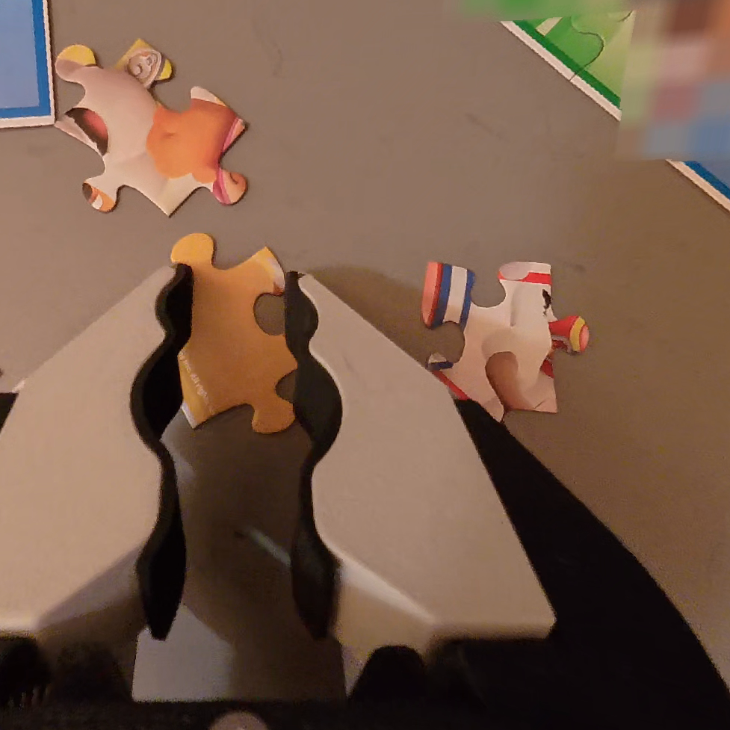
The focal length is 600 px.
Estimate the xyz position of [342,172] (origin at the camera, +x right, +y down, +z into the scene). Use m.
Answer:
(-0.007, -0.052, 0.160)

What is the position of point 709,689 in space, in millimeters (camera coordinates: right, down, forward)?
(32, 31, 68)

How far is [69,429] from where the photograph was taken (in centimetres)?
8.2

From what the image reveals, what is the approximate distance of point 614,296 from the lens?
17.5cm

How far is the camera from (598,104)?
179mm

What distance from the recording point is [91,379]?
9.2cm

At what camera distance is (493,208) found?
6.66 inches

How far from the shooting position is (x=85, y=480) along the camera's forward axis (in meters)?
0.075

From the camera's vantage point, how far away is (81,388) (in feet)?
0.295

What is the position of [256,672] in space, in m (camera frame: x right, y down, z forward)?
(-0.027, 0.073, 0.144)

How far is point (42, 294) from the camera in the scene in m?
0.137

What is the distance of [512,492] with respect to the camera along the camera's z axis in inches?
3.34
